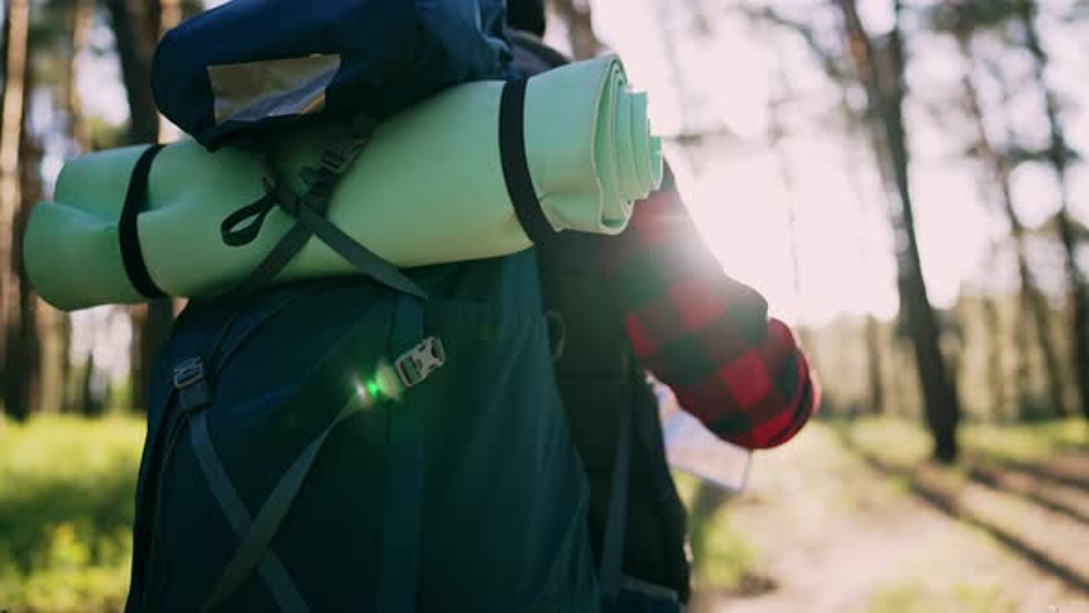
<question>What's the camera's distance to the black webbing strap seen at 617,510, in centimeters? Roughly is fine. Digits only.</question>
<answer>104</answer>
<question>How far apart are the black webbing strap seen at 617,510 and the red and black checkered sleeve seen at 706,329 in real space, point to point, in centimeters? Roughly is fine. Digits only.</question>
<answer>20</answer>
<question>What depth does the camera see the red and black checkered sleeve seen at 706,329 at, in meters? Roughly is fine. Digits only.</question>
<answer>1.02</answer>
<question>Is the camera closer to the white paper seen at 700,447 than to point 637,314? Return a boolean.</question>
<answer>false</answer>
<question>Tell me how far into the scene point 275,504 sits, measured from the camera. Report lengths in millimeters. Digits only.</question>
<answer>866</answer>
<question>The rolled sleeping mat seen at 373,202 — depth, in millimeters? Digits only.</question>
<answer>902</answer>
